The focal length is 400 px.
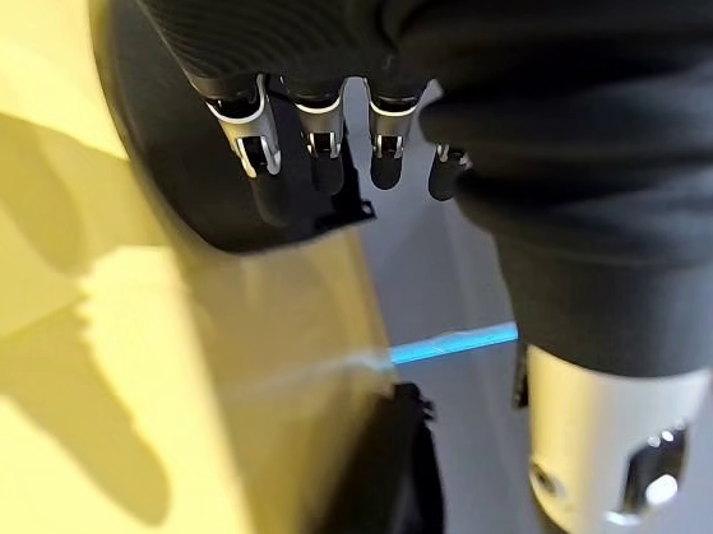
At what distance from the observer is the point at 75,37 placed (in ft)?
0.531

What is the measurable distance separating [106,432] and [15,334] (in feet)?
0.151

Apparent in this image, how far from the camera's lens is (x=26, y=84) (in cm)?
13.8

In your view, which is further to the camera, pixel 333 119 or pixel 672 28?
pixel 333 119

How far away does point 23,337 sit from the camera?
0.393 ft

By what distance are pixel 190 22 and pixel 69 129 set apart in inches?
4.40

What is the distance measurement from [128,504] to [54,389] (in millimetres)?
52

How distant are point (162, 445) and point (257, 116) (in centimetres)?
13.5

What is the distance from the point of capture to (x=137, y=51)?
0.177 meters

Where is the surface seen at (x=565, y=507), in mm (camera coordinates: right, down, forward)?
(40, 46, 77)

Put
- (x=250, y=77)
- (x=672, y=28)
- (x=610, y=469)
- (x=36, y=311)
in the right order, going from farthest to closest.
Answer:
(x=36, y=311) > (x=250, y=77) > (x=610, y=469) > (x=672, y=28)

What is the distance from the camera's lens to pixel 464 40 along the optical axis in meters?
0.053

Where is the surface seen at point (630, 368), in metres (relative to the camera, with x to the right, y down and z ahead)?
(0.041, 0.015, 0.061)

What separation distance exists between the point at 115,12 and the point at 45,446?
0.176 meters

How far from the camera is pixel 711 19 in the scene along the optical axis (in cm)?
4.0

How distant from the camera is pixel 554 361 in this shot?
0.067 meters

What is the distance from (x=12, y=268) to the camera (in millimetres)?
121

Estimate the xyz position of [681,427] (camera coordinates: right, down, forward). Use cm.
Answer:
(5.2, 2.6, 6.5)

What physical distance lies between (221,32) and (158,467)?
0.521 feet

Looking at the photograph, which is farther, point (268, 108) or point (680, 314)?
point (268, 108)

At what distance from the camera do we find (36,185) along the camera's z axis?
134 mm

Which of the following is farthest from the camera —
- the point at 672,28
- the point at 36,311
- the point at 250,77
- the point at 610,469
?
the point at 36,311
